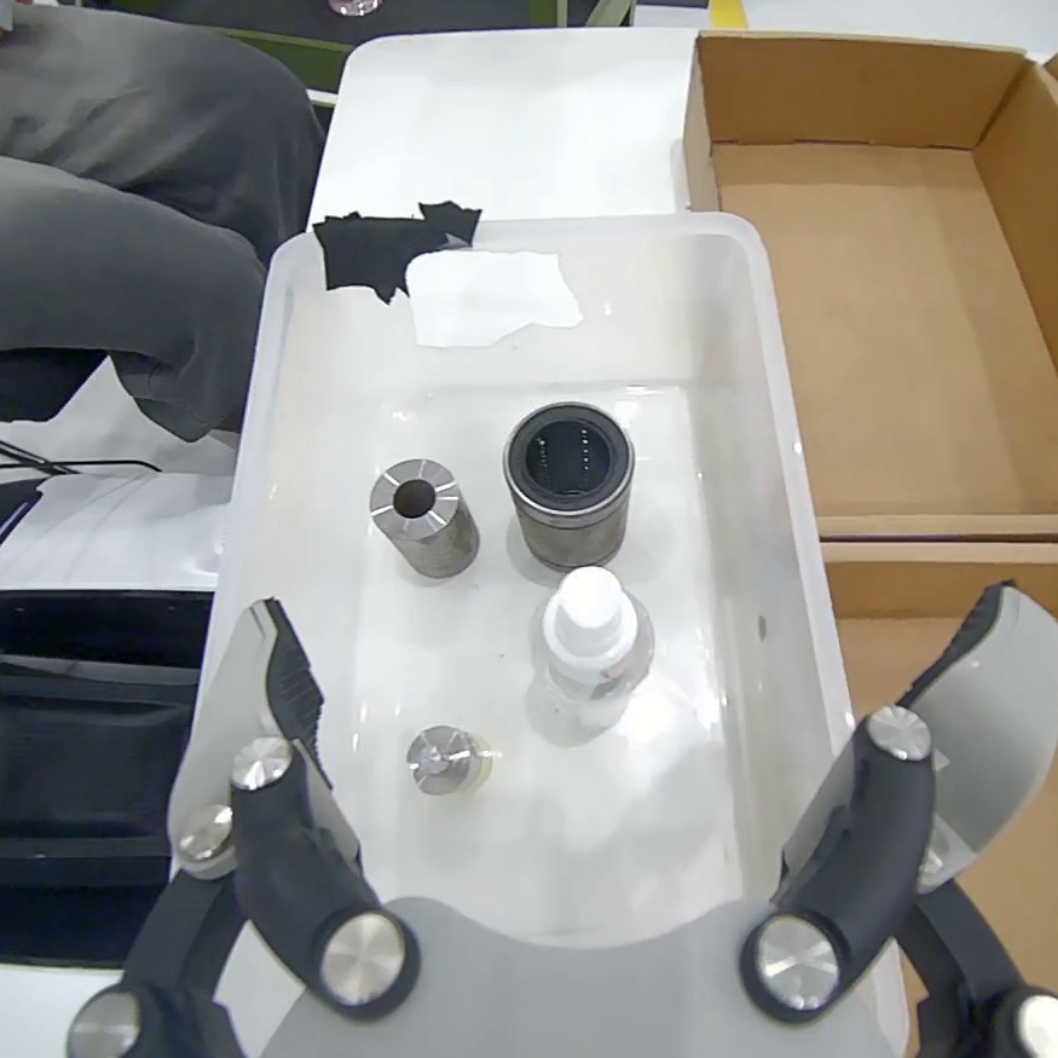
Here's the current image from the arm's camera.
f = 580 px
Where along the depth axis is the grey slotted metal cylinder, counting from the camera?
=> Approx. 24 centimeters
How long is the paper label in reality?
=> Approx. 7 centimeters
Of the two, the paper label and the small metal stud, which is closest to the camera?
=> The small metal stud
